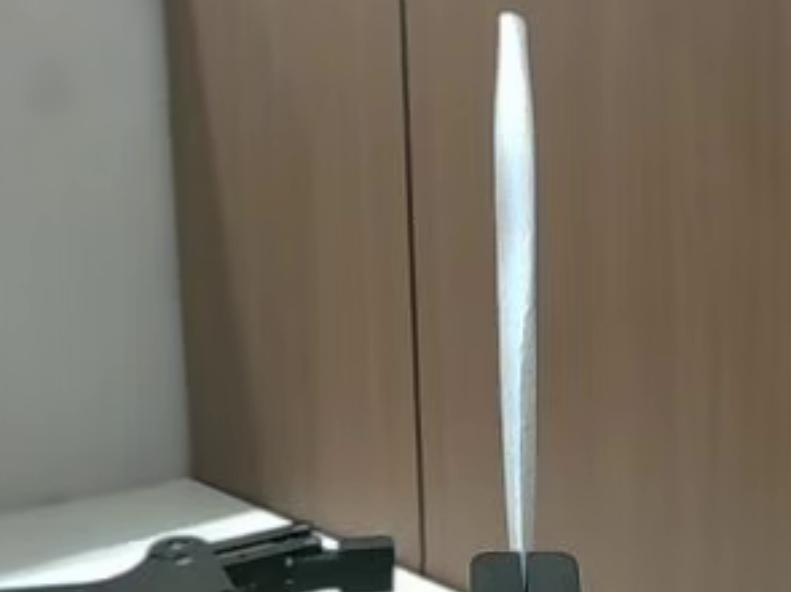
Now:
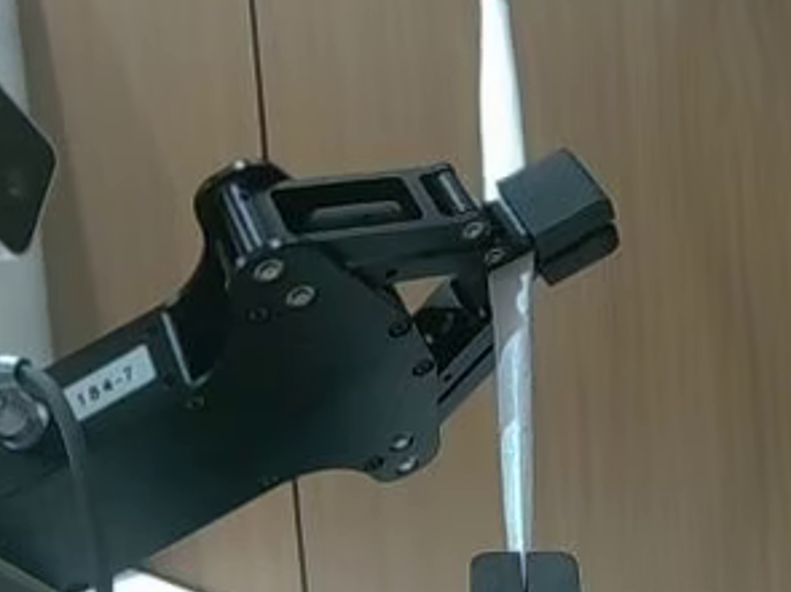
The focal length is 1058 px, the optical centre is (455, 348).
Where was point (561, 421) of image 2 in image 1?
[692, 385]
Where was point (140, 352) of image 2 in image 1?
moved
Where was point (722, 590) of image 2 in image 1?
out of view
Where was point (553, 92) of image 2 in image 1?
[704, 67]
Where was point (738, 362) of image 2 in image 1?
out of view
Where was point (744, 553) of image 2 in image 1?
out of view
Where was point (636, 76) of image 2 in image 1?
out of view
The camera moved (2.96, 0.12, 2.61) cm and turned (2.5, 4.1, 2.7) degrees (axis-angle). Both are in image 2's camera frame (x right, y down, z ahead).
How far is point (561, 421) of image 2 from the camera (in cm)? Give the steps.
Match in image 1: (692, 385)
Lens distortion: small
Without the rotation = (692, 385) rotated by (-2.5, -4.1, -2.7) degrees = (617, 421)
Disparity in x = 617 - 561 = 56 px
Pixels from centre = 617 - 455 = 162 px
Depth = (focal length * move right - pixels from centre * move ahead) / disparity = (1058 * 2.96 - 162 * 2.61) / 56 = (3131.68 - 422.82) / 56 = 2708.86 / 56 = 48.4 cm
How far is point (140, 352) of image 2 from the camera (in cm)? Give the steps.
Match in image 1: it moved, so can't triangulate
Depth ≈ 20.8 cm
